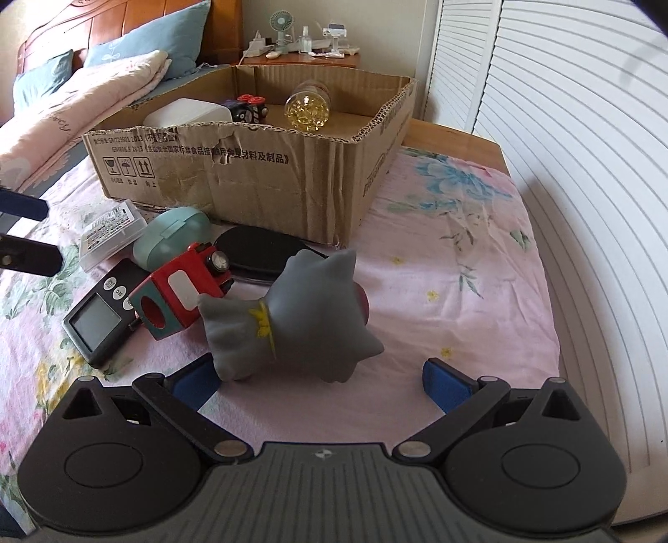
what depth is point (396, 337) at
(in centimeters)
Depth: 16.0cm.
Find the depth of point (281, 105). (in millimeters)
361mm or so.
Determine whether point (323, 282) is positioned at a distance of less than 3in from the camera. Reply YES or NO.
NO
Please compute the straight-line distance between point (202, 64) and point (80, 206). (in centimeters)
Estimated: 106.5cm.
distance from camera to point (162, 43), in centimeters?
The depth is 80.0cm.
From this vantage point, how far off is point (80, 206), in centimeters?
The depth is 24.4cm.
